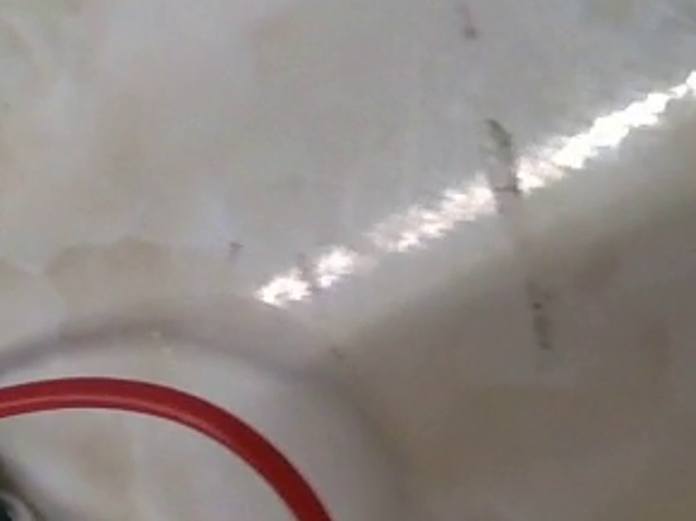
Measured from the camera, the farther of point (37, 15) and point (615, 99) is point (37, 15).
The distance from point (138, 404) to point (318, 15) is 50 millimetres.
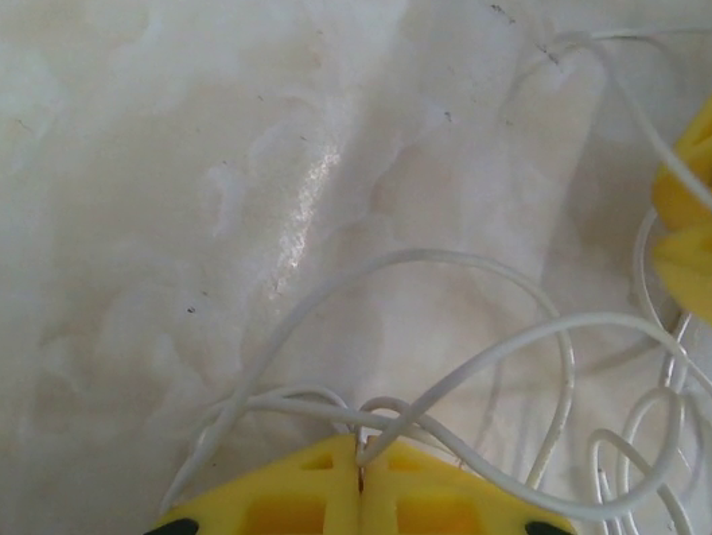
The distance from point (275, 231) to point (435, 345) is 39 millimetres.
